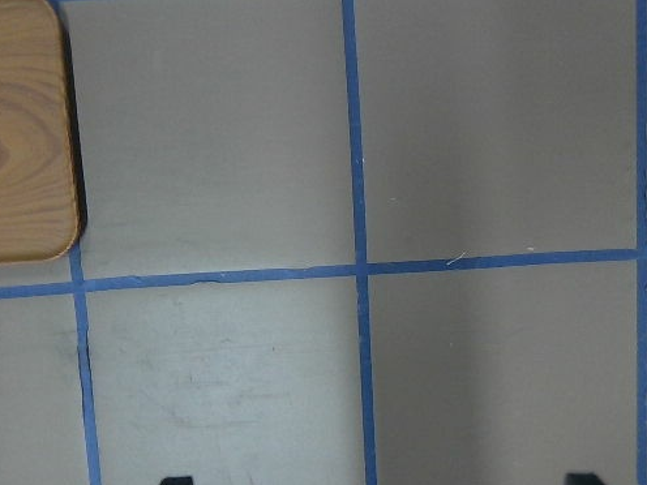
the surface at 487,187 depth estimate = 51.1 cm
the surface at 236,370 observed depth = 51.8 cm
the surface at 530,125 depth (from camera) = 50.8 cm
sensor-to-surface at 358,458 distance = 52.2 cm
depth of the surface at 317,475 = 52.2 cm
